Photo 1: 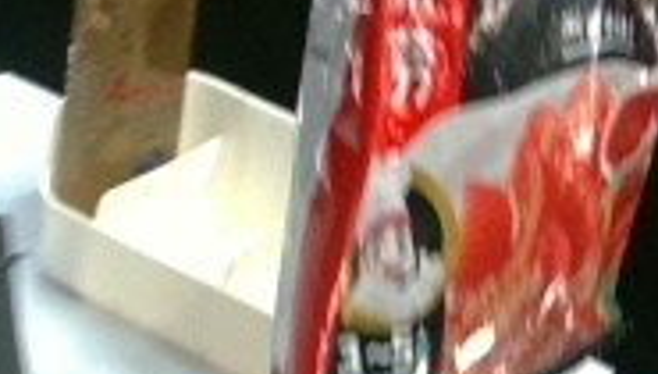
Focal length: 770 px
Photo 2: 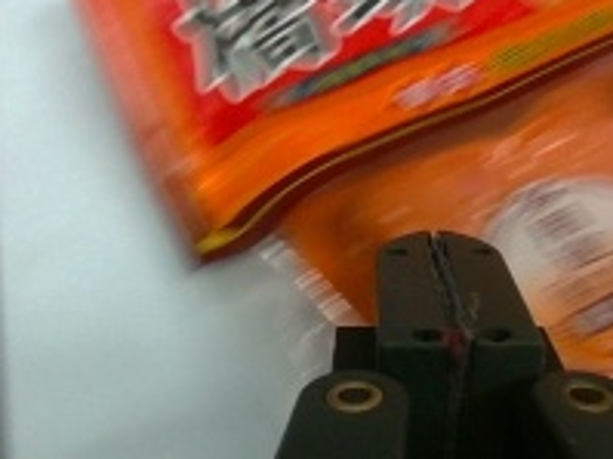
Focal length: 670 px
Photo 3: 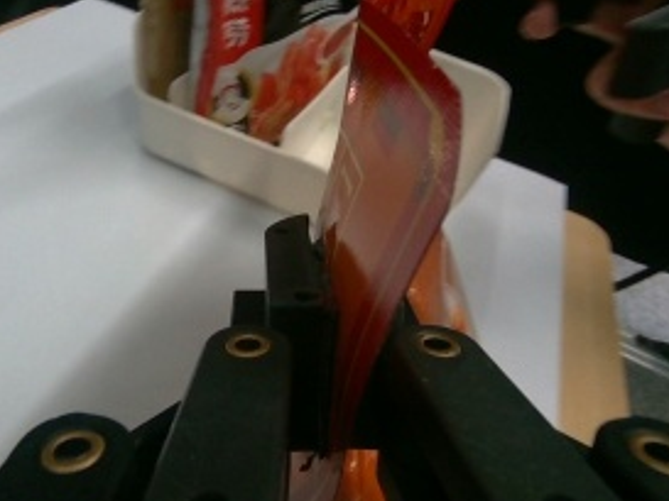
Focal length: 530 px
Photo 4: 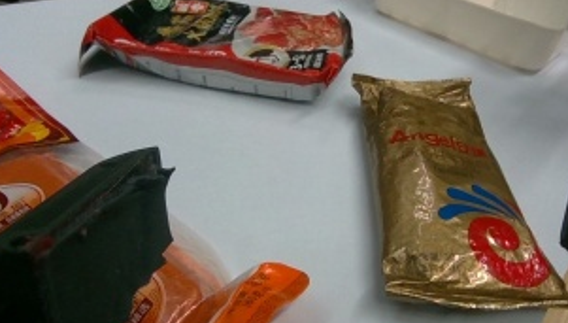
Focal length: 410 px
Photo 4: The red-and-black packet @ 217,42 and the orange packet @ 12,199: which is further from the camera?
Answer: the red-and-black packet
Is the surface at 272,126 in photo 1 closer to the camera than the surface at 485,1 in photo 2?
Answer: no
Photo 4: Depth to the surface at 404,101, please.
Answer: about 274 millimetres
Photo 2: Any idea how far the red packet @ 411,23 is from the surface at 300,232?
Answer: about 61 millimetres
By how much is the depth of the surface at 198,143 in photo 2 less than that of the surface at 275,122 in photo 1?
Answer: 316 millimetres
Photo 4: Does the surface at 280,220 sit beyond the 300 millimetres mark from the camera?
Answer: no
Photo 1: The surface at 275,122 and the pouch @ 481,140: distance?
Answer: about 276 millimetres
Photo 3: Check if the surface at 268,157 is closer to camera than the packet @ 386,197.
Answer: no
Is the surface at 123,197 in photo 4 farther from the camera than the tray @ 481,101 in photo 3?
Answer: no
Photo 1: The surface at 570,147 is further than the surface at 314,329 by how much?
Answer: about 37 millimetres
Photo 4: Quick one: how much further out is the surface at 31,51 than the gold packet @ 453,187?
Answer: about 132 millimetres
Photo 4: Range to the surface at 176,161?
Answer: about 255 millimetres
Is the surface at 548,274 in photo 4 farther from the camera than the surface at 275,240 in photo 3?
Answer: yes
